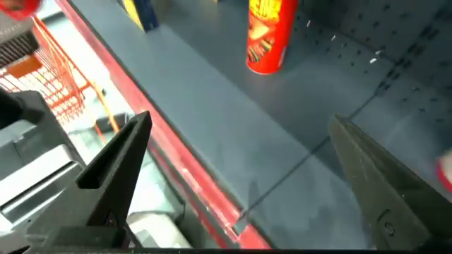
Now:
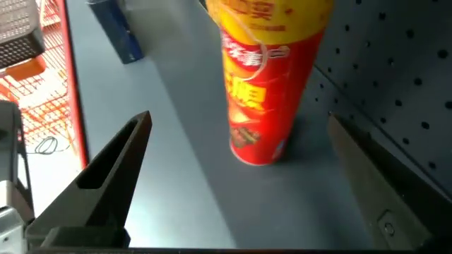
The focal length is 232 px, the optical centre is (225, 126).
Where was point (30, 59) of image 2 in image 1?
[27, 56]
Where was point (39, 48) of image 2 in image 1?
[35, 44]
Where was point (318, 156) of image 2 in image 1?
[307, 64]
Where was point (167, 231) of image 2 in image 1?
[224, 125]
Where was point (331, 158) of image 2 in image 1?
[315, 64]
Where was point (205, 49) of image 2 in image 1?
[203, 13]
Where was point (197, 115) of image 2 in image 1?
[216, 56]
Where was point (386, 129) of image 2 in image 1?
[345, 30]
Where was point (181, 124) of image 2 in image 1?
[207, 64]
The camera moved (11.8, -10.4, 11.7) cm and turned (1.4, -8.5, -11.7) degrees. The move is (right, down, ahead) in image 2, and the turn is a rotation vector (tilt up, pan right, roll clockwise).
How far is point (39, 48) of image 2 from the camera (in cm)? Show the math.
Same point in image 1: (35, 44)
Lens distortion: small
With the camera's turn undone = (35, 44) rotated by (-1.4, 8.5, 11.7) degrees = (105, 28)
Shift in x = 105 − 39 = 66 px
Pixels from centre = 105 − 225 = -120 px
Depth = (focal length × move right − pixels from centre × move ahead) / shift = (232 × 11.8 − (-120) × 11.7) / 66 = (2737.6 − (-1404)) / 66 = 4141.6 / 66 = 62.8 cm
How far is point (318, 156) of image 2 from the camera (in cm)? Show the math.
Same point in image 1: (307, 64)
Lens distortion: small
With the camera's turn undone = (307, 64) rotated by (-1.4, 8.5, 11.7) degrees = (359, 89)
Shift in y = 89 − 156 = -67 px
Pixels from centre = 89 − 126 = -37 px
Depth = (focal length × move down − pixels from centre × move ahead) / shift = (232 × (-10.4) − (-37) × 11.7) / (-67) = (-2412.8 − (-432.9)) / (-67) = -1979.9 / (-67) = 29.6 cm
